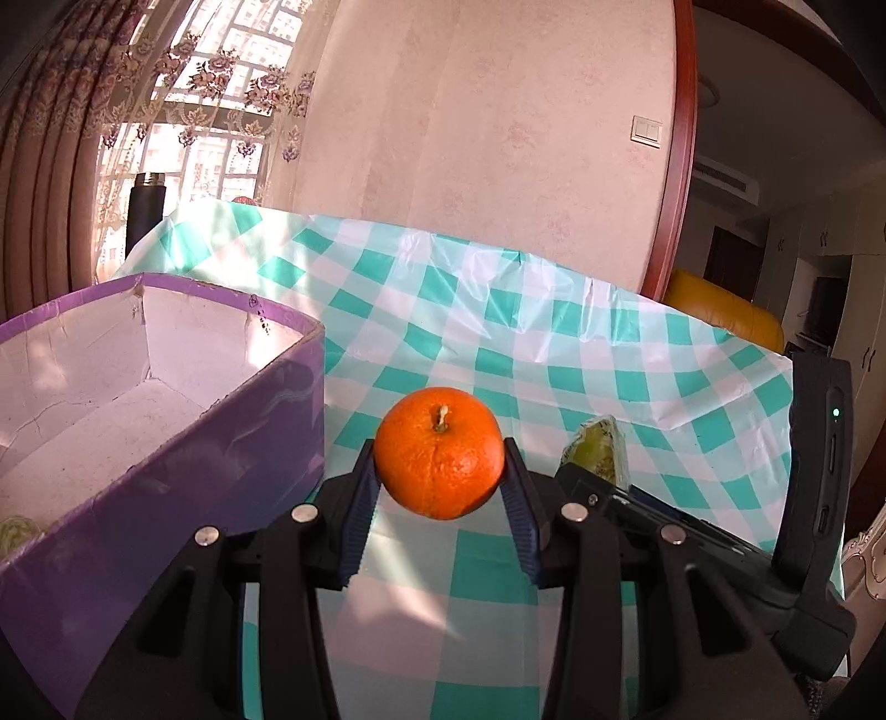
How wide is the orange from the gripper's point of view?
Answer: 4.1 cm
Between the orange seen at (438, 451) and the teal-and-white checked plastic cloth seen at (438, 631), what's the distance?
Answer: 12.9 cm
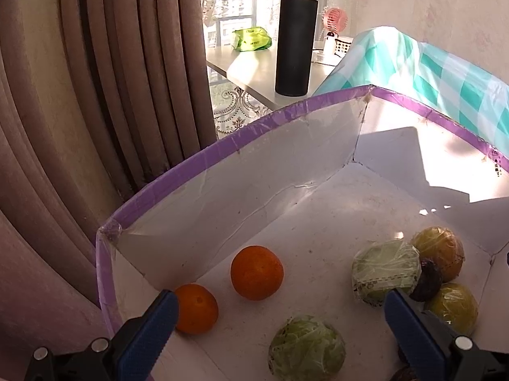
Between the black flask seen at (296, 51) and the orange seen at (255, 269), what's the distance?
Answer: 38.4 cm
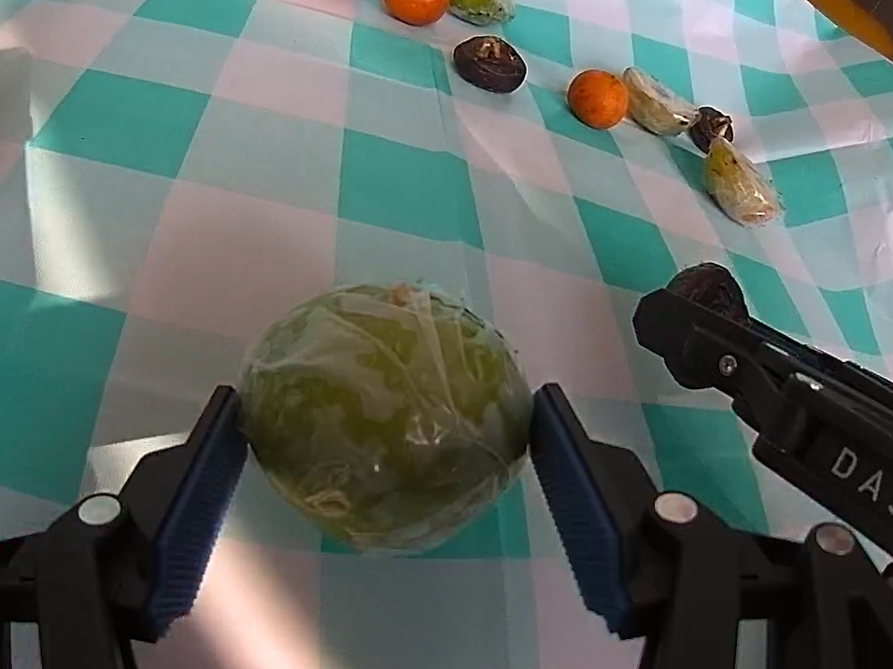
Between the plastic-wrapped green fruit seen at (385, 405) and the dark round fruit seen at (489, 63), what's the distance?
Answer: 25.4 cm
